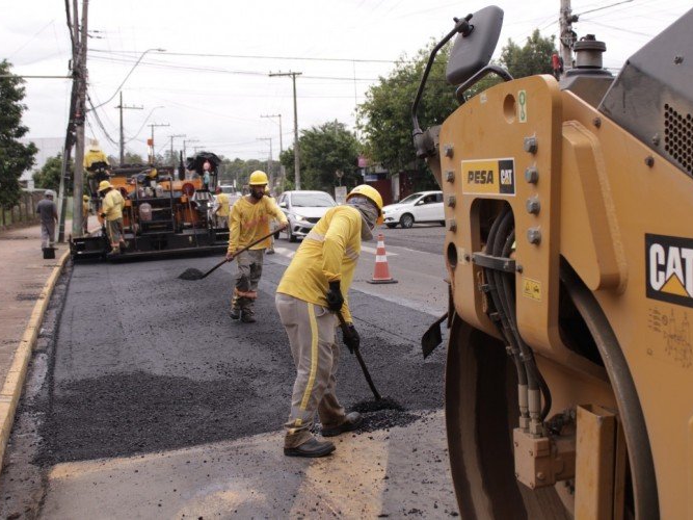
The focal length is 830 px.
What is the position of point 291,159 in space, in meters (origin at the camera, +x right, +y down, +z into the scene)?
(-4.36, -7.94, 65.49)

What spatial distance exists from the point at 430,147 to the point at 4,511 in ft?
10.5

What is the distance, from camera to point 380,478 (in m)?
4.76

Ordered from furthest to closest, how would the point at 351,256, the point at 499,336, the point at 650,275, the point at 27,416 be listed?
the point at 27,416 > the point at 351,256 > the point at 499,336 > the point at 650,275

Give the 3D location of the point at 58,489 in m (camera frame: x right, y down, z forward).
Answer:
(-1.69, 1.34, 4.87)

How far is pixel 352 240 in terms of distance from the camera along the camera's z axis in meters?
5.30

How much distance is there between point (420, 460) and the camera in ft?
16.4

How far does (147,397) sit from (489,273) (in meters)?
4.56

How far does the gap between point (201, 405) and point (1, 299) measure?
24.6 ft

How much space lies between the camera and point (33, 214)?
43.6m

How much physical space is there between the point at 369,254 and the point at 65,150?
45.2 feet

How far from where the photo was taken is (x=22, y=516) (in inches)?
179

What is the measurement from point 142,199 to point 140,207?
0.28 m

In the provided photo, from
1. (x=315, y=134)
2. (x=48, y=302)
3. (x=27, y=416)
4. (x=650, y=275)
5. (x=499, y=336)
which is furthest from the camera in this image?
(x=315, y=134)

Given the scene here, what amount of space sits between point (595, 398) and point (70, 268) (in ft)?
56.6

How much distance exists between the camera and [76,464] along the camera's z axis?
5.26 m

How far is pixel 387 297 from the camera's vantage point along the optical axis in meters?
11.4

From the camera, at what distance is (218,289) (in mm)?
13030

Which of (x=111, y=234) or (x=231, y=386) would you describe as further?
(x=111, y=234)

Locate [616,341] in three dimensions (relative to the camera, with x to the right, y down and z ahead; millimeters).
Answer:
(713, 215, 2172)

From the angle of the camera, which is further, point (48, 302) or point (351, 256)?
point (48, 302)

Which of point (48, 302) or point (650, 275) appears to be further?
point (48, 302)

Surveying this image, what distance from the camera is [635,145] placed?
78.6 inches
